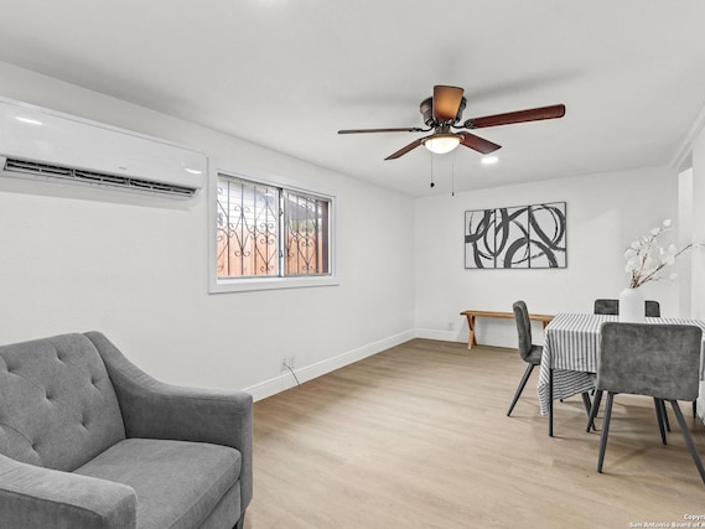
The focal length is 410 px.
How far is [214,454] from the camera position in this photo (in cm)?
166

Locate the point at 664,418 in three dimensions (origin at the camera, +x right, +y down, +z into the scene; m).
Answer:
(2.16, 1.07, 2.91)

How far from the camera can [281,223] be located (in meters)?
4.12

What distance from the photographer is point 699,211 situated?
11.1 feet

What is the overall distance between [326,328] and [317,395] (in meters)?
0.94

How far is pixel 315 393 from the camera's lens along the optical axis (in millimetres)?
3903

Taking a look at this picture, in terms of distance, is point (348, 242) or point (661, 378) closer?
point (661, 378)

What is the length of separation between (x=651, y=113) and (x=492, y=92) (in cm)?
139

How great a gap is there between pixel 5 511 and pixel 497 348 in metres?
5.58

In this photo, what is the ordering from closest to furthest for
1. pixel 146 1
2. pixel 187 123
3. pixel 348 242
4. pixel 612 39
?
1. pixel 146 1
2. pixel 612 39
3. pixel 187 123
4. pixel 348 242

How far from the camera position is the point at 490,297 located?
19.7 feet

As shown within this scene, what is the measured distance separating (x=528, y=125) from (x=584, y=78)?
0.83 m

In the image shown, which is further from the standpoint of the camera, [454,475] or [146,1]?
[454,475]

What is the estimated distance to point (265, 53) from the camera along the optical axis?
2.12 m

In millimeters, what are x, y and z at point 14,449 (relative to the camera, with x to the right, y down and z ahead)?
(-1221, 666, 1433)

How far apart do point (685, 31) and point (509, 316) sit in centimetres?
407

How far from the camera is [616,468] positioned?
2467mm

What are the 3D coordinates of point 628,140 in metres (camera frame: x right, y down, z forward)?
(2.49, -1.12, 3.78)

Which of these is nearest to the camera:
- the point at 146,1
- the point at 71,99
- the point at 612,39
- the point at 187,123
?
the point at 146,1

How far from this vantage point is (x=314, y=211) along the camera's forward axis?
4.63m

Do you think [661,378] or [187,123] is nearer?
[661,378]

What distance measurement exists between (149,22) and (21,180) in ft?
3.81

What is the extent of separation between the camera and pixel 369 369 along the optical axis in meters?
4.78
